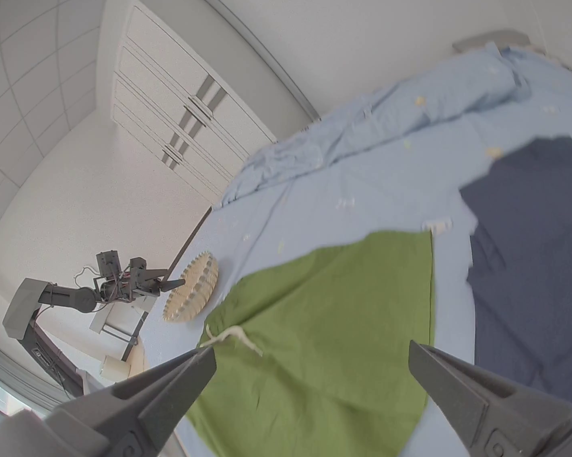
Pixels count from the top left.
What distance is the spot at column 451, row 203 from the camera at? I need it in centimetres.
Around 28.4 centimetres
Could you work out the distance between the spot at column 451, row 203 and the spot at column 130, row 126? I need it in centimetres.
Around 272.7 centimetres
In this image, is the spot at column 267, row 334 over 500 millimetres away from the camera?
No
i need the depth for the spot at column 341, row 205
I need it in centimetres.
Around 48.8 centimetres
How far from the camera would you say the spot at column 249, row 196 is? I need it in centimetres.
Around 105.5 centimetres
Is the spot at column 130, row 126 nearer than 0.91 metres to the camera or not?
No
